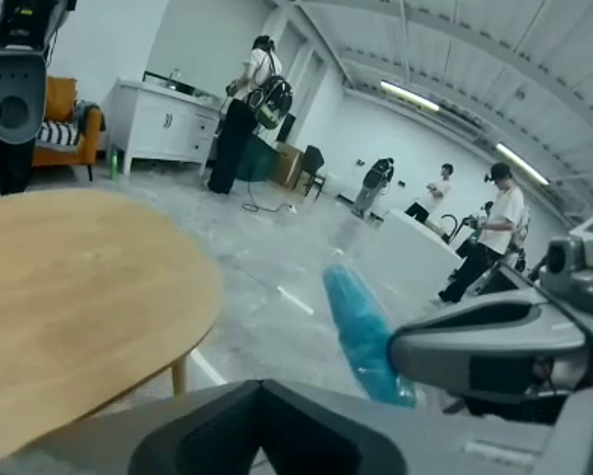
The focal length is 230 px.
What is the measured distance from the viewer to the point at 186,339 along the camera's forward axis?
9.14 inches

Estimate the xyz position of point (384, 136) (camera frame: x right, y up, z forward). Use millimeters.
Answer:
(1971, 2221, 4908)

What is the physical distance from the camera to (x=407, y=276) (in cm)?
193.7

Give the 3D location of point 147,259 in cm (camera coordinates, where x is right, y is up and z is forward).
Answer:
(-23.6, -3.1, 31.6)

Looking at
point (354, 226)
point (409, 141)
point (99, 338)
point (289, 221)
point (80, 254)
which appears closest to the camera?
point (99, 338)

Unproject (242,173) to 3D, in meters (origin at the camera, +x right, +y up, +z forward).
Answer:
(-0.688, 0.864, 2.951)

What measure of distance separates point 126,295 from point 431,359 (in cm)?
32.1

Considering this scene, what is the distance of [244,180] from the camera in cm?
304.6

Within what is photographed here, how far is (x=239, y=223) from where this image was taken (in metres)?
1.74

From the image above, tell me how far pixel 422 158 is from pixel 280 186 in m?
3.21

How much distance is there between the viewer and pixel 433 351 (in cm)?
10.8

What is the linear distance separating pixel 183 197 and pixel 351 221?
273.0 centimetres

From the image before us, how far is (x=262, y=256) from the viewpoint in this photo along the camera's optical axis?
4.713 feet

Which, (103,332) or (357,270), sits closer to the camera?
(103,332)

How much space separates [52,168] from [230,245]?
5.289 ft

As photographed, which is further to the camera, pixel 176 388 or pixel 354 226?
pixel 354 226

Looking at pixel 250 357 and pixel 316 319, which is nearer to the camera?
pixel 250 357

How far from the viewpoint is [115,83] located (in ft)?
4.91

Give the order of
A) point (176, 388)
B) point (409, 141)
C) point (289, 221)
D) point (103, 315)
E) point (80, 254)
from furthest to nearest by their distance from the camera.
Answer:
point (409, 141) → point (289, 221) → point (176, 388) → point (80, 254) → point (103, 315)

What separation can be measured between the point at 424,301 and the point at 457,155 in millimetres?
4035

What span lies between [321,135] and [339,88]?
43.58 inches

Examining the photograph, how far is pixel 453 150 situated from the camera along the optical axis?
4.39 m

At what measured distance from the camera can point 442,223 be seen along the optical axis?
466.0cm
